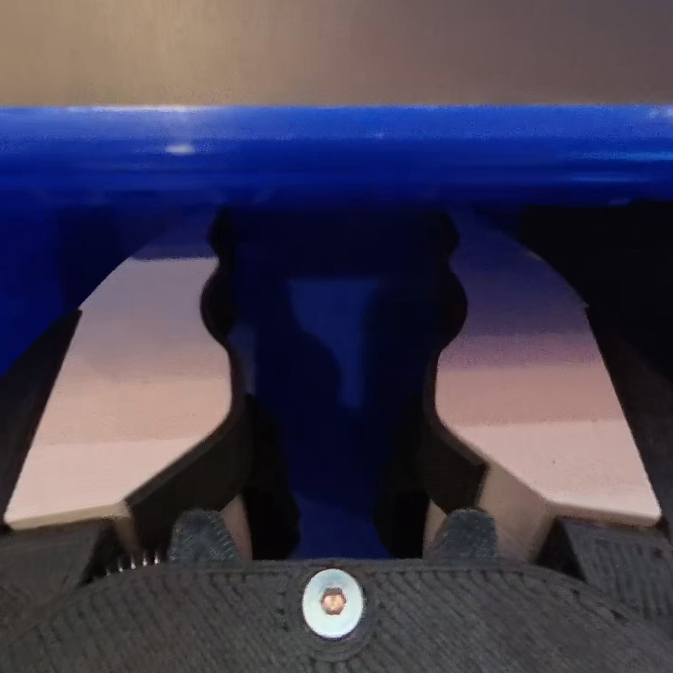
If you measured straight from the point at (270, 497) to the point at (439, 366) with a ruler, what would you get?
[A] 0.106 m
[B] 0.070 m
A
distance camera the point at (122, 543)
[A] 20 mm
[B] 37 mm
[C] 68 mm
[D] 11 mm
C
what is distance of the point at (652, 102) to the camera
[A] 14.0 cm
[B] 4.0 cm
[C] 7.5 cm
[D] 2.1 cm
A
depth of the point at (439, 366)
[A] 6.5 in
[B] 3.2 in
B
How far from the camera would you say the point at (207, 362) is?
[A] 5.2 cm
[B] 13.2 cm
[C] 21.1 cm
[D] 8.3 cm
D
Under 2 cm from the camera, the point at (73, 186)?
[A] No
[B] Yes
A
